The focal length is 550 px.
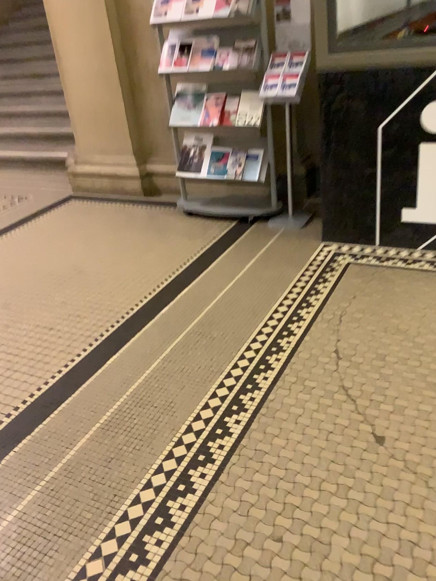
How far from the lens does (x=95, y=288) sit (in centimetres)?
289

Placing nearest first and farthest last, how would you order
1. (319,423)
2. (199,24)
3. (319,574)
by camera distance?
(319,574)
(319,423)
(199,24)

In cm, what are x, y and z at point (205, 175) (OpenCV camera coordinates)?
(-8, -74, 353)

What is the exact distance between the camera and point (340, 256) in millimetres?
2880

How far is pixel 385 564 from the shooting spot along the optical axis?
4.53 ft

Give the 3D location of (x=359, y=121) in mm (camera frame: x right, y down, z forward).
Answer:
(701, -842, 2709)

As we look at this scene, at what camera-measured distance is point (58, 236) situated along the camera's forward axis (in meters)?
3.65

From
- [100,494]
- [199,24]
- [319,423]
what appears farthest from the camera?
[199,24]

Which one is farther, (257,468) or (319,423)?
(319,423)

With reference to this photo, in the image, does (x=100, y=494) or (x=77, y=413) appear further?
(x=77, y=413)

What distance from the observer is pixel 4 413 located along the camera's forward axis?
205cm

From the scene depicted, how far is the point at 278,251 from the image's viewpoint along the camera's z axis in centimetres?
306

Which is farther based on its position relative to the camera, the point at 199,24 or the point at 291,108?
the point at 291,108

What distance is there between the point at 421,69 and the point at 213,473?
1987 millimetres

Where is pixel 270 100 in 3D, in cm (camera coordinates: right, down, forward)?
(30, -108, 308)

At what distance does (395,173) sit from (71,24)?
8.50 ft

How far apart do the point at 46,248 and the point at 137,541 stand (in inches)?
91.5

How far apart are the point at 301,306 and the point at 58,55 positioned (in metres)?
2.86

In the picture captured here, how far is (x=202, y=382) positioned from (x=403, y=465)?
0.78 m

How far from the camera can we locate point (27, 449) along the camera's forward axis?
1875 mm

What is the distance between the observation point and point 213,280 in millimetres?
2834

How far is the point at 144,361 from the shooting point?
2271 mm

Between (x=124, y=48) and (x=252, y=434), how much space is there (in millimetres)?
3079
